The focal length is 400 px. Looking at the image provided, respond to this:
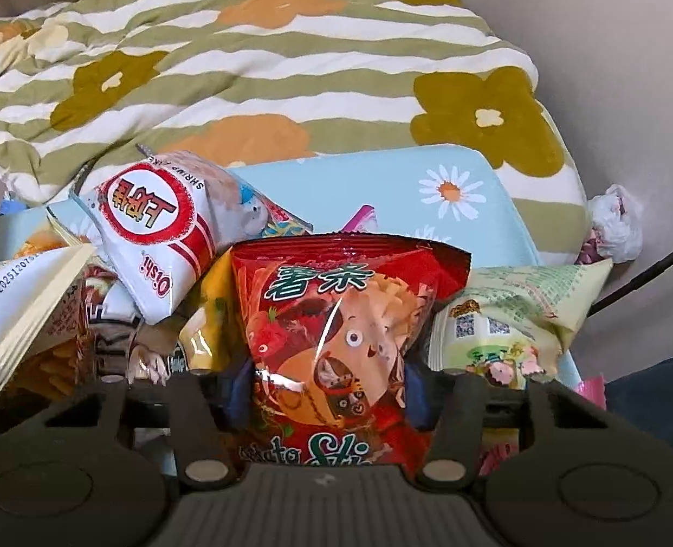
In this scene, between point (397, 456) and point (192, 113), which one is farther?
point (192, 113)

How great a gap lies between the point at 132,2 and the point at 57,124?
0.435 m

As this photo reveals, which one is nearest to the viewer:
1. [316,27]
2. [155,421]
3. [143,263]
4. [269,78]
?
[155,421]

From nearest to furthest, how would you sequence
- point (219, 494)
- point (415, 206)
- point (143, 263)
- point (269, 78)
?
point (219, 494) → point (143, 263) → point (415, 206) → point (269, 78)

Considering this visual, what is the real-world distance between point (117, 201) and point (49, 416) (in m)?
0.156

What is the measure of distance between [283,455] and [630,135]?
0.834 meters

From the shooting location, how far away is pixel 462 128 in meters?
0.584

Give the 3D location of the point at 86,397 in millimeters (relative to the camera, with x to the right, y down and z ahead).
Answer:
(-57, 29, 76)

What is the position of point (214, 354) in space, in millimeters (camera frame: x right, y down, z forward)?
(-50, 34, 159)

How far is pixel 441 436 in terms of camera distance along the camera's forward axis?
2.75 inches

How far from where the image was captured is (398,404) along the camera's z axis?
0.118 m

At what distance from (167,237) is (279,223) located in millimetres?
77

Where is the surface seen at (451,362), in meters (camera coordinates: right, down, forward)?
(0.044, 0.034, 0.147)

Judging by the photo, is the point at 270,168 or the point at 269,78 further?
the point at 269,78

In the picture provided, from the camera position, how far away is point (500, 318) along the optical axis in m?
0.156

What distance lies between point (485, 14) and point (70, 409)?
1.274m

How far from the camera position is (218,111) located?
0.582 metres

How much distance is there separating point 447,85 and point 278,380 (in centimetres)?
65.5

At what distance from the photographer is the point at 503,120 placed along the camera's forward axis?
0.588 metres

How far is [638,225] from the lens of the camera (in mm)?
620

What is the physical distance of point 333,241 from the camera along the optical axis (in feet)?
0.517

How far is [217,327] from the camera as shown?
0.169 meters

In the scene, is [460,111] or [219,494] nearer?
[219,494]
